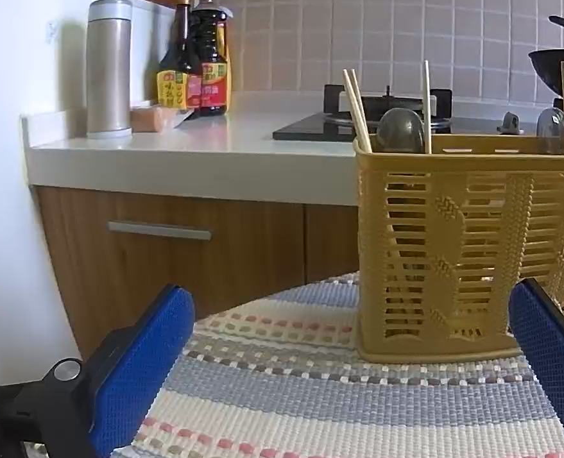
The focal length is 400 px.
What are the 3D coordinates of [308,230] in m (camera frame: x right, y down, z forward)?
(0.027, 0.002, 0.412)

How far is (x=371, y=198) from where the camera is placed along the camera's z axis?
21.6 centimetres

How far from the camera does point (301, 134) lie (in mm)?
465

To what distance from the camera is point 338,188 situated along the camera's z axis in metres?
0.377

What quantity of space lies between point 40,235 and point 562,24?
36.53 inches

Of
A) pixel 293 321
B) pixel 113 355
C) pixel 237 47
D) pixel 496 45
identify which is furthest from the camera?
pixel 237 47

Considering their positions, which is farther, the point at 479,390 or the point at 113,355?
the point at 479,390

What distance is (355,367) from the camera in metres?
0.256

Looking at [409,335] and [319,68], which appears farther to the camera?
[319,68]

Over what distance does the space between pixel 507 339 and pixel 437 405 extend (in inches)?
2.80

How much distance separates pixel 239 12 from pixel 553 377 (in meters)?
1.026

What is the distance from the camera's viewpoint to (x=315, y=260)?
0.425m

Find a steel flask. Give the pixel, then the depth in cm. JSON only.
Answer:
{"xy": [108, 68], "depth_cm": 49.4}

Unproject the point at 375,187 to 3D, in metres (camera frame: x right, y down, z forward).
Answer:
(0.051, -0.023, 0.213)

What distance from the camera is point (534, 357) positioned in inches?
3.33

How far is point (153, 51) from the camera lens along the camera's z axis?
29.68 inches

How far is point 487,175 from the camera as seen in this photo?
19.3cm

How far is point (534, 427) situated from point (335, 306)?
7.40 inches
